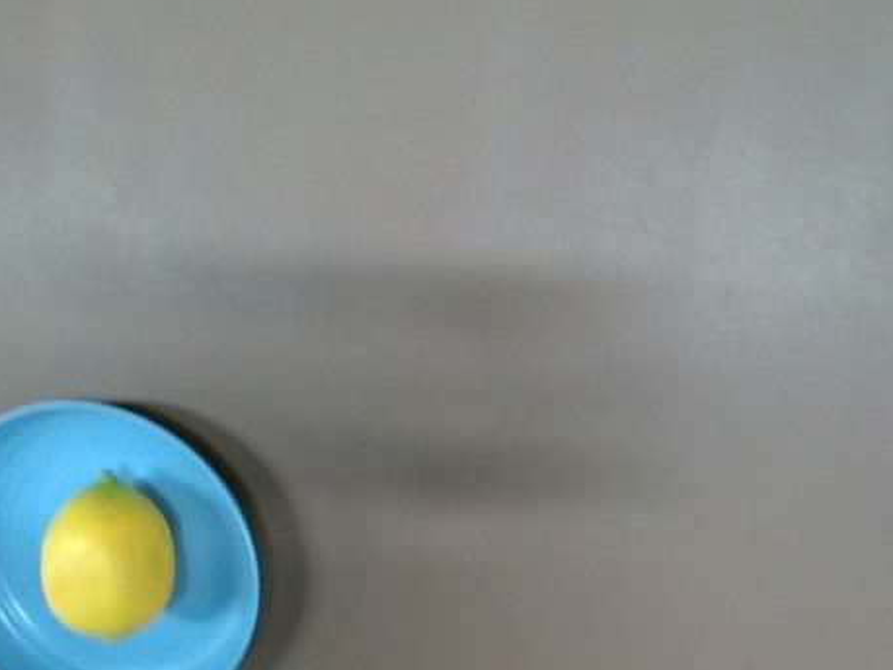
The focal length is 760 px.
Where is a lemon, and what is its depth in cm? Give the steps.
Position in the image: (110, 561)
Opposite edges: (57, 513), (158, 614)
Span in pixels = sqrt((158 - 57)^2 + (614 - 513)^2) = 143 px
Real span ≈ 7.5 cm
Depth = focal length * real span / span in pixels = 760 * 7.5 / 143 = 39.9 cm
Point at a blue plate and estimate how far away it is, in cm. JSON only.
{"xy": [36, 454], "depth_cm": 43.8}
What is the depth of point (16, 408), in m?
0.445
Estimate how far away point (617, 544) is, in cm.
43.3
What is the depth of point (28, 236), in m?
0.422
